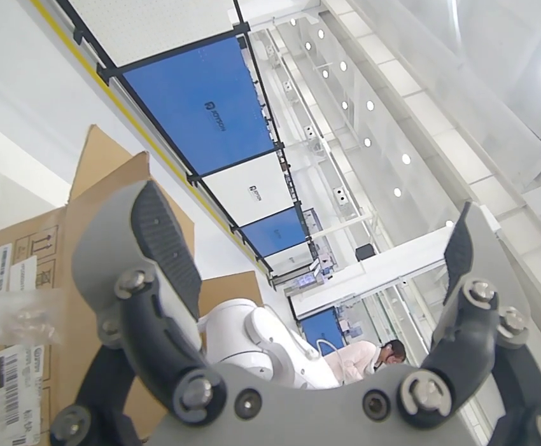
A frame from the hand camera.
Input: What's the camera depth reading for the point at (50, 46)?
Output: 1.79 m.
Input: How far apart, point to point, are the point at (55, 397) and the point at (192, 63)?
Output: 2.58 m.
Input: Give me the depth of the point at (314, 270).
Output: 5.97 m.
